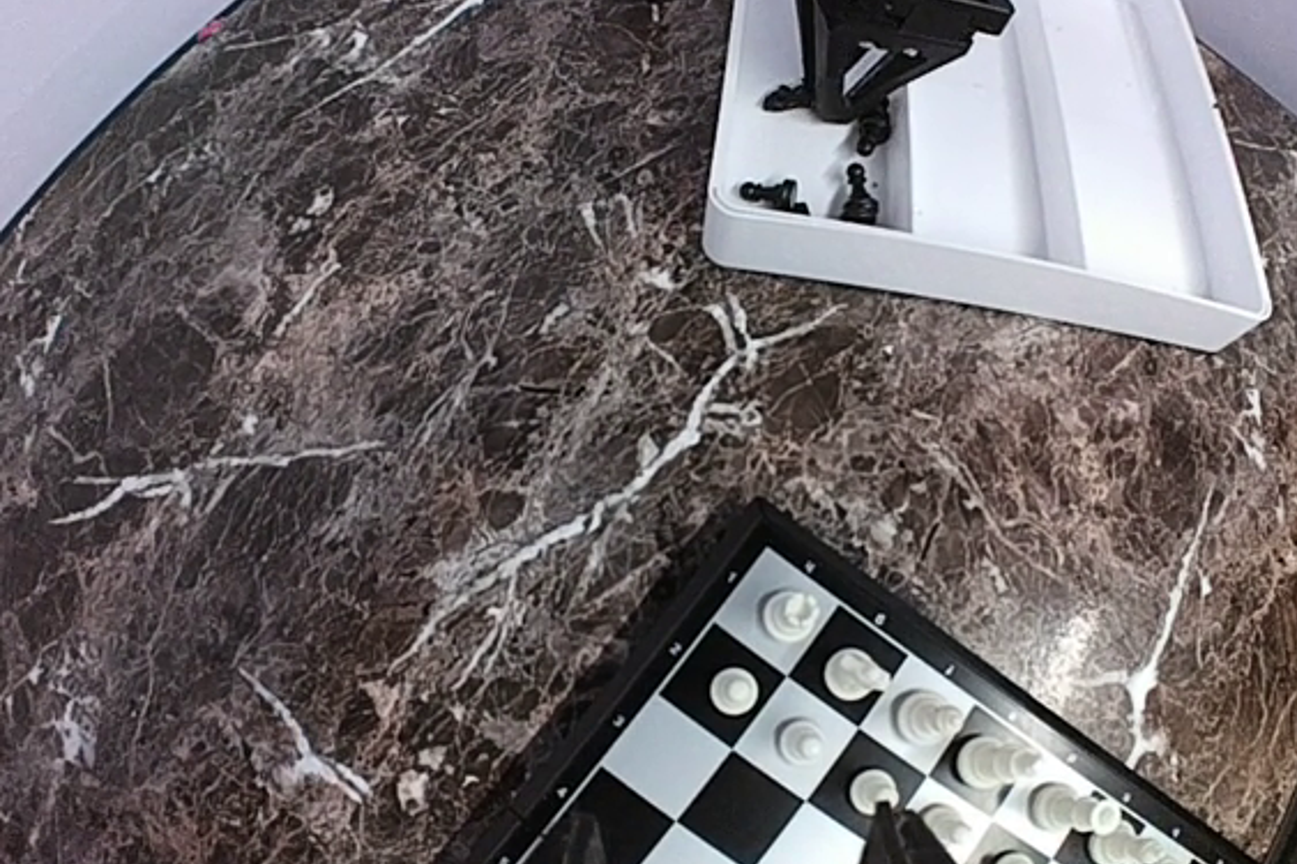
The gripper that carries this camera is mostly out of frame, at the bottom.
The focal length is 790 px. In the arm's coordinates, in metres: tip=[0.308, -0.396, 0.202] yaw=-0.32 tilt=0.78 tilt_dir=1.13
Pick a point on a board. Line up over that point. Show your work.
Board: at (660, 752)
Spot straight below the gripper: (676, 767)
Offset right in the image ≈ -0.006 m
Offset up in the image ≈ 0.004 m
Image right, in the arm's axes = (cos(yaw), sin(yaw)) = (cos(-0.32), sin(-0.32)) = (0.949, -0.315)
Image up, in the arm's axes = (-sin(yaw), cos(yaw)) = (0.315, 0.949)
Move = offset right * image right + offset up * image up = -0.006 * (0.949, -0.315) + 0.004 * (0.315, 0.949) = (-0.004, 0.006) m
Target = tip + move = (0.308, -0.396) + (-0.004, 0.006) = (0.304, -0.390) m
Length of the move = sqrt((-0.004)^2 + 0.006^2) = 0.007 m
Lined up to begin with (within 0.02 m)? 0.007 < 0.02, so yes
